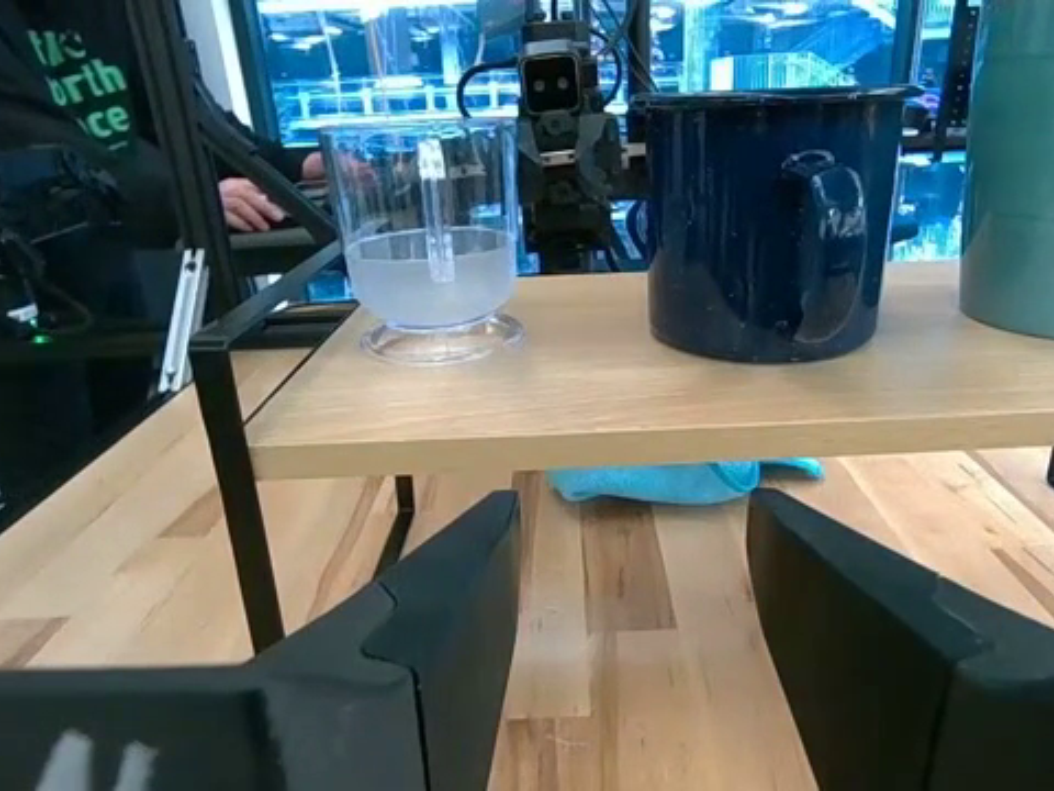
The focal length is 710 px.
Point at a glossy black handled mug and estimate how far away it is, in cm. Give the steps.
Position in the image: (774, 163)
Edges: (778, 90), (789, 360)
Size in pixels = √((789 - 778)² + (360 - 90)²) = 270 px
True size ≈ 8.8 cm
Depth = focal length × true size / size in pixels = 710 × 8.8 / 270 = 23.1 cm
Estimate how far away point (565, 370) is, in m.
0.258
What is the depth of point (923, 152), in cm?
237.4
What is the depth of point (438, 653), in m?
0.063
